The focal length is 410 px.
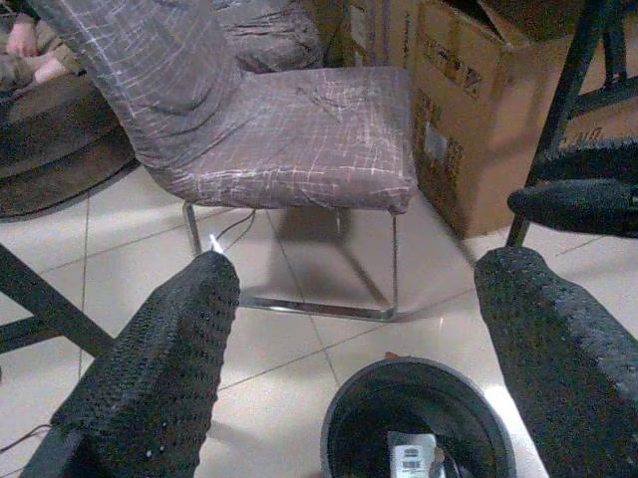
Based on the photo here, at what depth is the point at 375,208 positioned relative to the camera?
663mm

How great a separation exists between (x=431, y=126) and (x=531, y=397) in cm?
100.4

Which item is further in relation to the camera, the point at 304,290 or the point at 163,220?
the point at 163,220

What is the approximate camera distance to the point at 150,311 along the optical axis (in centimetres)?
7.5

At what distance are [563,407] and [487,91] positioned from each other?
0.811 meters

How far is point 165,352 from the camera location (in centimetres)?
6.4

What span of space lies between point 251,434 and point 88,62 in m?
0.706

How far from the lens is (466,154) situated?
0.899 meters

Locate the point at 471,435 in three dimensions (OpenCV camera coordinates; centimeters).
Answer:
(23.1, 30.4, 62.2)

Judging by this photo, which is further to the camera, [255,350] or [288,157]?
[255,350]

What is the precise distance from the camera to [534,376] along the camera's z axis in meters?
0.075

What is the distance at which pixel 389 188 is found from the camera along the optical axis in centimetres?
63.4

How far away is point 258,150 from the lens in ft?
2.351

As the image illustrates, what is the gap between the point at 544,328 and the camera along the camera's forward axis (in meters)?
0.072

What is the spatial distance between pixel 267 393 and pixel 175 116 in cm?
57.8

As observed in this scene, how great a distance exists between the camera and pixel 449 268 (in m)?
1.004

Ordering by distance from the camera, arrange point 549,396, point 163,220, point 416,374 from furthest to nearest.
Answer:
1. point 163,220
2. point 416,374
3. point 549,396

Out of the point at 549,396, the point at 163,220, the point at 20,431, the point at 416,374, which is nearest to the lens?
the point at 549,396

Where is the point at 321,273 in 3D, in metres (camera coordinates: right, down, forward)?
(0.001, 0.089, 1.032)

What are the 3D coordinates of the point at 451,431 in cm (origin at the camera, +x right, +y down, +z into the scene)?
(21.8, 32.5, 67.9)

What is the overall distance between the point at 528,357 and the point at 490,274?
0.85 inches

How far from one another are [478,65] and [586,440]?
0.840 metres

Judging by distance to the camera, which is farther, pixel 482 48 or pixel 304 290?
pixel 304 290
